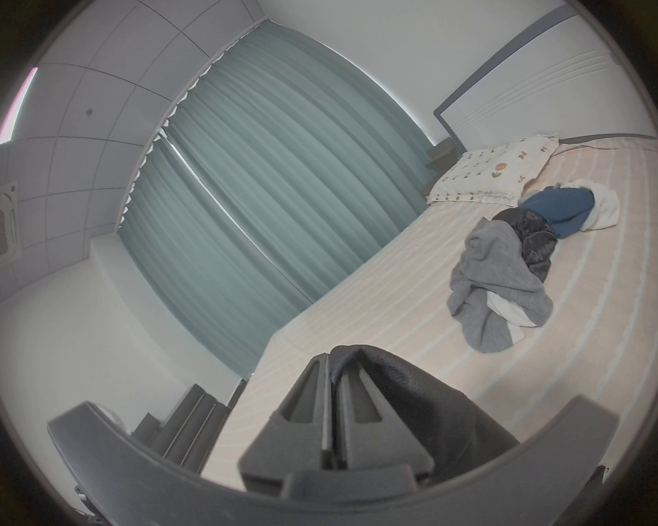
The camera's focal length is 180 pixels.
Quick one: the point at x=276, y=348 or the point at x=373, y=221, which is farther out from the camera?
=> The more distant is the point at x=373, y=221.
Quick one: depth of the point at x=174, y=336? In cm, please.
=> I'd estimate 168.5 cm.
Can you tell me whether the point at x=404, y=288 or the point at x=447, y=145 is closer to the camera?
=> That's the point at x=404, y=288.
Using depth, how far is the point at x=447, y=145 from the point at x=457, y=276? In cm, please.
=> About 121.4 cm apart.
